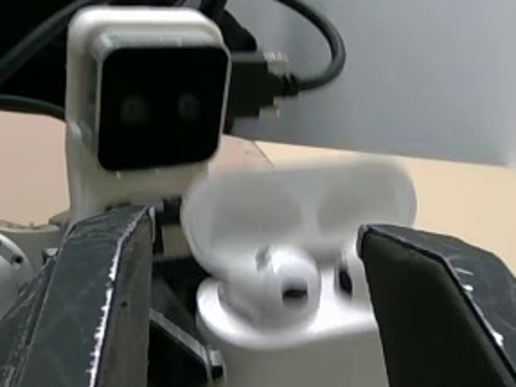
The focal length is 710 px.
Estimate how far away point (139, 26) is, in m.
0.205
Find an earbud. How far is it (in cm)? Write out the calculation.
Position in the image: (275, 290)
Edge pixels: (225, 286), (319, 286)
Span in pixels = 319 - 225 = 94 px
True span: about 2.2 cm
Depth = focal length * true span / span in pixels = 710 * 2.2 / 94 = 16.6 cm
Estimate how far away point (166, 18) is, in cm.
21.0
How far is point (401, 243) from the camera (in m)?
0.087
